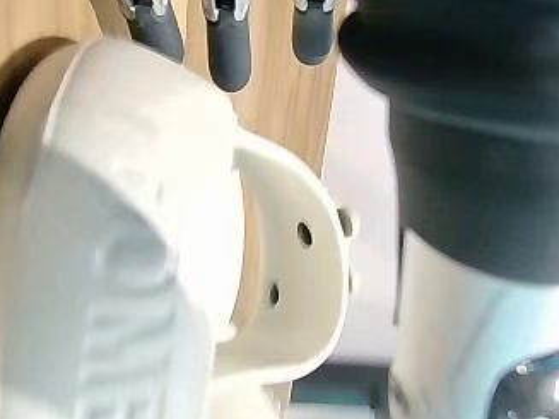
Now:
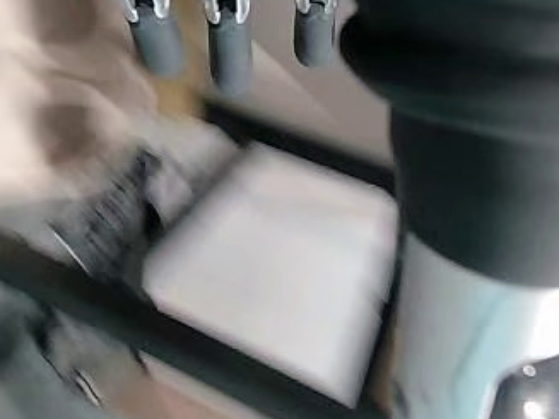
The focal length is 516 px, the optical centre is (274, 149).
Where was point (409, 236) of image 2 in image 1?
on the gripper
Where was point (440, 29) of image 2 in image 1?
on the gripper
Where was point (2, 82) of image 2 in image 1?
out of view
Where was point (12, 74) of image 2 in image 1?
out of view
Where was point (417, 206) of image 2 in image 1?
on the gripper
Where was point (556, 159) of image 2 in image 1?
on the gripper
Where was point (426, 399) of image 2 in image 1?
on the gripper
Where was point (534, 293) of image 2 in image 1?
on the gripper
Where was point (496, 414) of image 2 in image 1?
on the gripper
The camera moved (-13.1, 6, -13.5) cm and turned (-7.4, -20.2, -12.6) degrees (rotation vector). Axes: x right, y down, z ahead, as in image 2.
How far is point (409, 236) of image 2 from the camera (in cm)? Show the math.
Match in image 1: it moves with the camera, so can't triangulate
Estimated depth ≈ 6.7 cm
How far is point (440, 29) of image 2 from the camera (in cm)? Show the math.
Match in image 1: it moves with the camera, so can't triangulate
Estimated depth ≈ 5.1 cm
